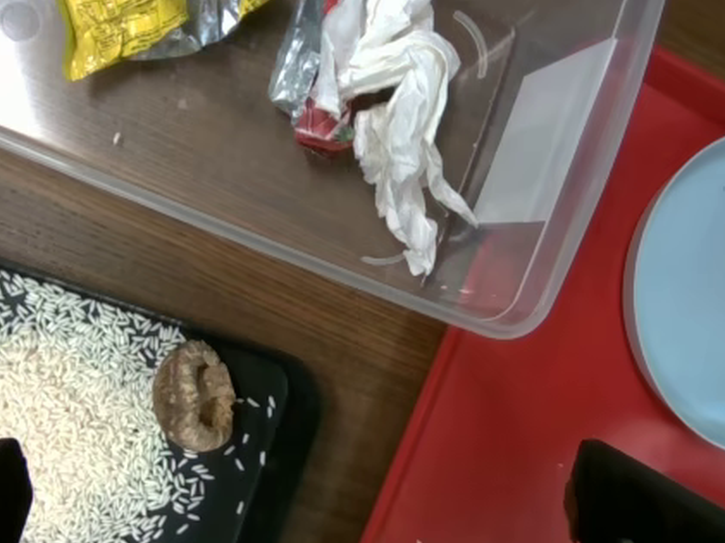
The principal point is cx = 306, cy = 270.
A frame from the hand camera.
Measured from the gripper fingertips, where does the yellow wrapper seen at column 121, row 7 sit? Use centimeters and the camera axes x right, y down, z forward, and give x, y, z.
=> (-8.2, -15.3, 15.6)
